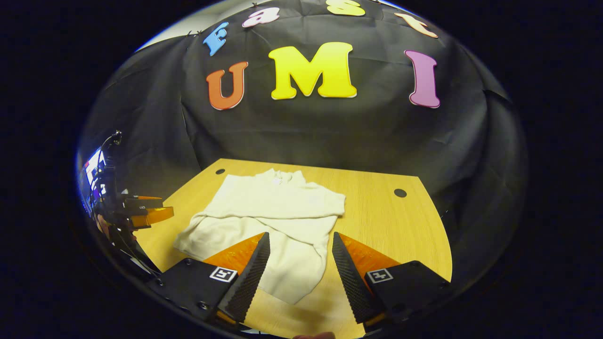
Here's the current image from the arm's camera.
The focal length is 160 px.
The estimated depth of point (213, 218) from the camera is 42.5cm.
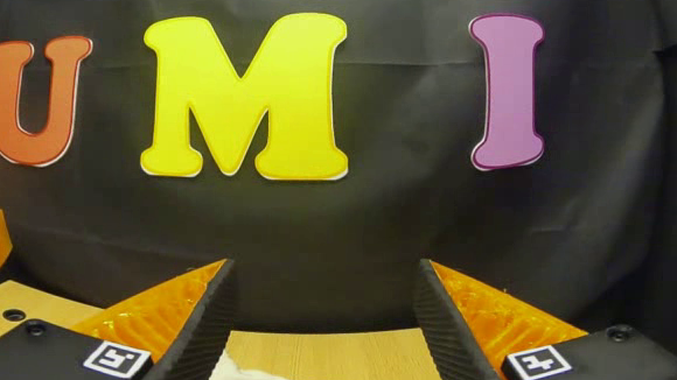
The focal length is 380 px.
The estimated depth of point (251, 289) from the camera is 66.0cm.
